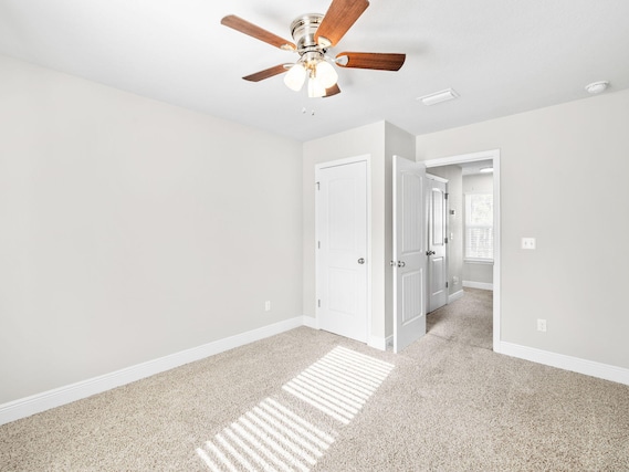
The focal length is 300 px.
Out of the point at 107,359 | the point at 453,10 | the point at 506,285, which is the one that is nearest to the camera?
the point at 453,10

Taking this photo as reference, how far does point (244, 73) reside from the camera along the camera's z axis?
2251 millimetres

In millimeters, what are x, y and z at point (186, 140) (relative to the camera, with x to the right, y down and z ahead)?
(-1253, -928, 2939)

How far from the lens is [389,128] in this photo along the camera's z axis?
10.9ft

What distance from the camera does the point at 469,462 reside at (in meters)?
1.70

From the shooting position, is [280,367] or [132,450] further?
[280,367]

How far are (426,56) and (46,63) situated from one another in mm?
2651

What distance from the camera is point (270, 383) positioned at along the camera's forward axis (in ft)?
8.49

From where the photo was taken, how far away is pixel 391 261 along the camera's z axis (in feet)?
10.8

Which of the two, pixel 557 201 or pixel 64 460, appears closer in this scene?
pixel 64 460

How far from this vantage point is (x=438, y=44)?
1907mm

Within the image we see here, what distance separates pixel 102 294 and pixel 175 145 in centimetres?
146

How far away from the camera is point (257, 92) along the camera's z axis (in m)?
2.55

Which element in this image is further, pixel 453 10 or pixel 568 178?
pixel 568 178

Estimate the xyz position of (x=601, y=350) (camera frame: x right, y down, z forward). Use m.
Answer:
(2.54, 1.01, 2.70)

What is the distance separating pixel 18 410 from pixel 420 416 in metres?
2.80

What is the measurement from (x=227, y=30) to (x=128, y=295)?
2191 millimetres

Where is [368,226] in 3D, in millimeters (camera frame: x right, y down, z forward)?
(609, -113, 3418)

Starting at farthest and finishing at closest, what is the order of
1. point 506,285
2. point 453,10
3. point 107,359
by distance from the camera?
point 506,285
point 107,359
point 453,10

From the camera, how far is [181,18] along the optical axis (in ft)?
5.45

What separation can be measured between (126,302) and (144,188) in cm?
100

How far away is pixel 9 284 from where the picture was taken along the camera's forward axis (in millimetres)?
2058

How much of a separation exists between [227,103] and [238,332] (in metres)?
2.38
